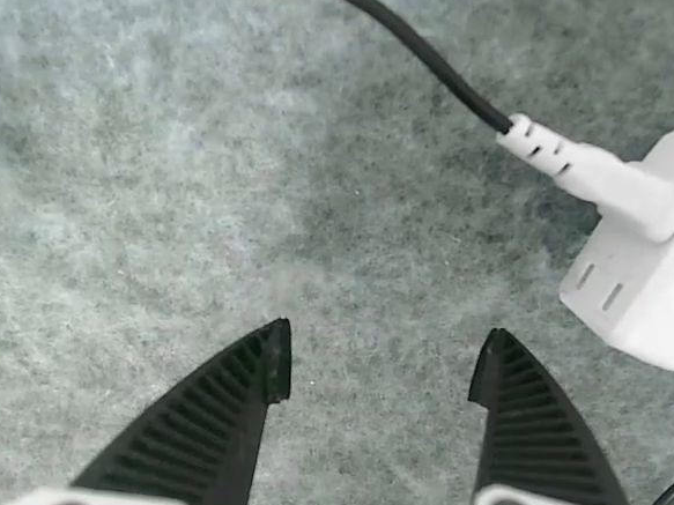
1. Depth of the socket located at <636, 289> from the viewer (centimeters)?
11.2
2. Estimate how far the spot at <622, 131> lies from the socket located at <636, 289> in the physical scene. I need it in centimeters.
4.1
3. distance from camera to the spot at <258, 476> (centimeters)?
16.4
4. At what distance from the camera does the spot at <163, 76> appear (centimeters)?
12.5
5. Work out how far the spot at <163, 76> is from the spot at <540, 221>. I need it in centimeters.
10.1
6. Depth of the spot at <540, 221> from the viewer (centimeters)?
13.5
7. Which lies at the greater depth: the spot at <58, 317> or the spot at <345, 50>?
spot at <58, 317>
8. What's the length of the vector from the spot at <258, 476> to the spot at <202, 227> (centimeters)?
8.2
